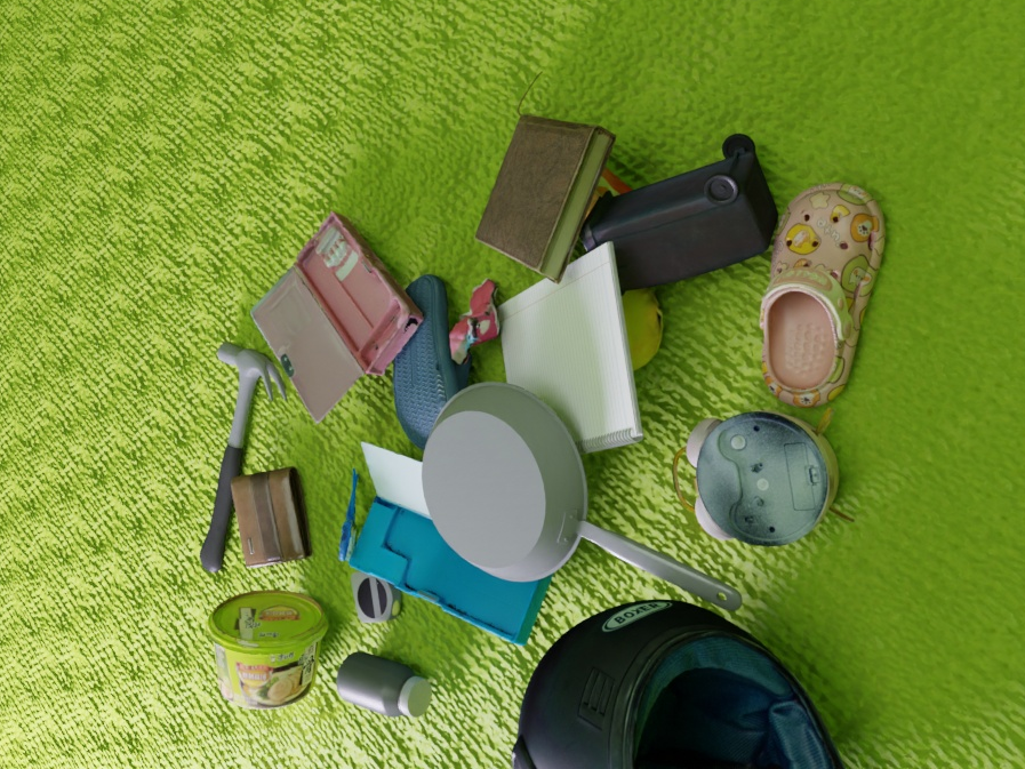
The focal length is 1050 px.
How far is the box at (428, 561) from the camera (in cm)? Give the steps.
Edges: (341, 525), (546, 593)
Physical span ≈ 23.6 cm
Apparent span = sqrt((546 - 341)^2 + (593 - 525)^2) = 216 px
Distance = focal length * physical span / apparent span = 1050 * 23.6 / 216 = 114.7 cm
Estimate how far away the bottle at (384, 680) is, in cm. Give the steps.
Edges: (338, 673), (431, 700)
Physical span ≈ 11.1 cm
Apparent span = sqrt((431 - 338)^2 + (700 - 673)^2) = 97 px
Distance = focal length * physical span / apparent span = 1050 * 11.1 / 97 = 120.2 cm
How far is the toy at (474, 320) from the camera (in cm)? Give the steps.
Edges: (496, 283), (452, 360)
Physical span ≈ 9.5 cm
Apparent span = sqrt((496 - 452)^2 + (360 - 283)^2) = 89 px
Distance = focal length * physical span / apparent span = 1050 * 9.5 / 89 = 112.1 cm
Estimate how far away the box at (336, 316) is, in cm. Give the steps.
Edges: (294, 264), (383, 374)
Physical span ≈ 16.8 cm
Apparent span = sqrt((383 - 294)^2 + (374 - 264)^2) = 141 px
Distance = focal length * physical span / apparent span = 1050 * 16.8 / 141 = 125.1 cm
